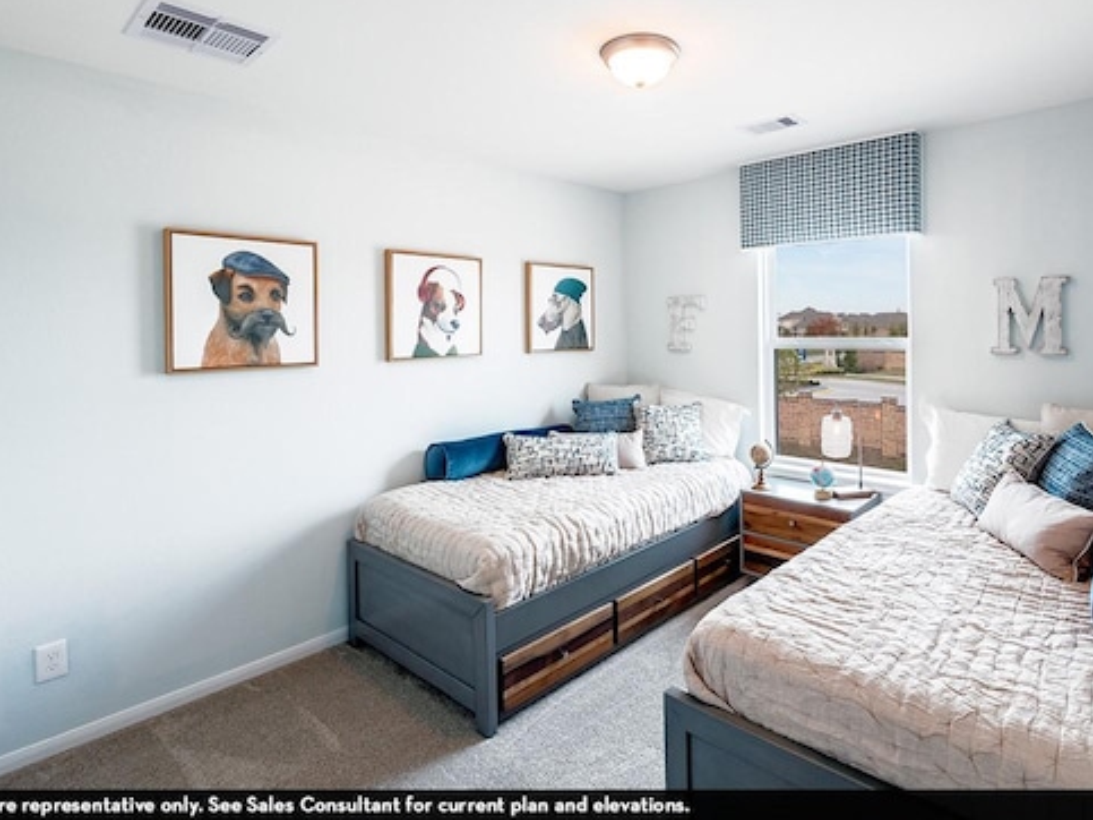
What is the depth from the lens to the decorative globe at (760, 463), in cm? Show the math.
Edge pixels: (760, 441), (760, 490)
Physical span across the line of sight ≈ 28.8 cm
Span in pixels = 490 − 441 = 49 px
Focal length ≈ 640 px
Distance from the camera = focal length × physical span ÷ span in pixels = 640 × 28.8 ÷ 49 = 376.2 cm
